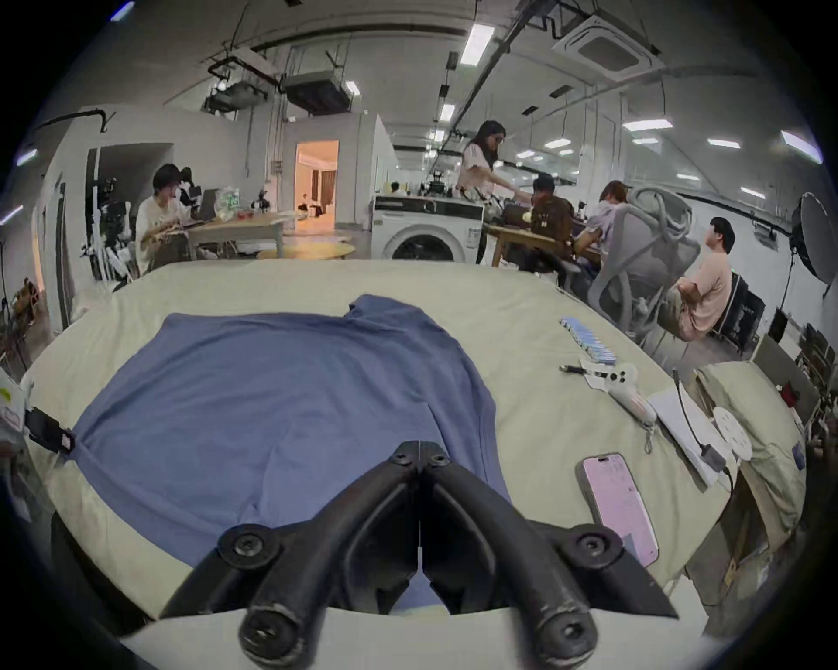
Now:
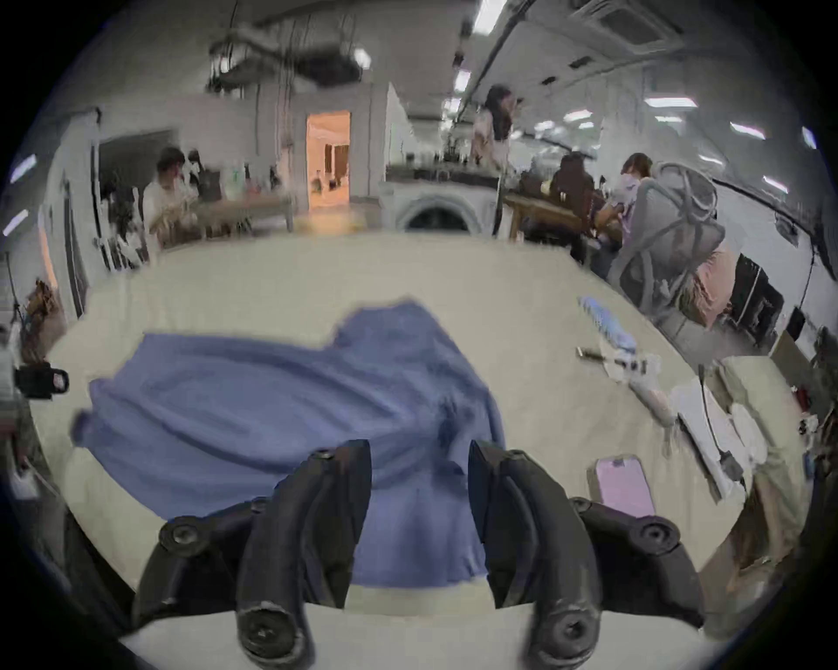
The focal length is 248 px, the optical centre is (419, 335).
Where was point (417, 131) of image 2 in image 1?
[402, 160]
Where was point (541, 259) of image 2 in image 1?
[523, 284]
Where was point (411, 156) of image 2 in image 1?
[396, 185]
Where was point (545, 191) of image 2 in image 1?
[527, 219]
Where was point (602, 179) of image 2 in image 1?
[582, 205]
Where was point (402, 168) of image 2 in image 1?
[388, 196]
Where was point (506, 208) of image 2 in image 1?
[490, 236]
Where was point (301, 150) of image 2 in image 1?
[290, 175]
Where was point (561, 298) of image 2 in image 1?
[543, 319]
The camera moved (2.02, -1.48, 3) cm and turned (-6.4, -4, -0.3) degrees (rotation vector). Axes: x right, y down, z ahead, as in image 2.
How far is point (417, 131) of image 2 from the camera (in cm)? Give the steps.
In image 1: (402, 160)
Lens distortion: too large to triangulate
Estimated depth ≈ 519.0 cm
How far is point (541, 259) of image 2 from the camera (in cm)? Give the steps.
In image 1: (523, 284)
Lens distortion: too large to triangulate
Estimated depth ≈ 78.6 cm
